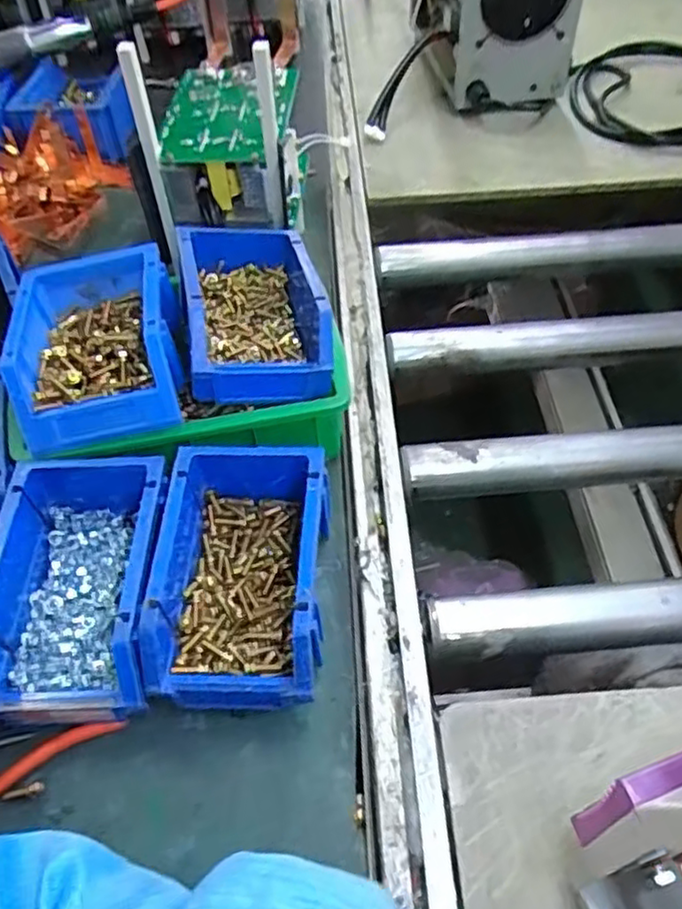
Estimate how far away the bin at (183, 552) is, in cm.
44.3
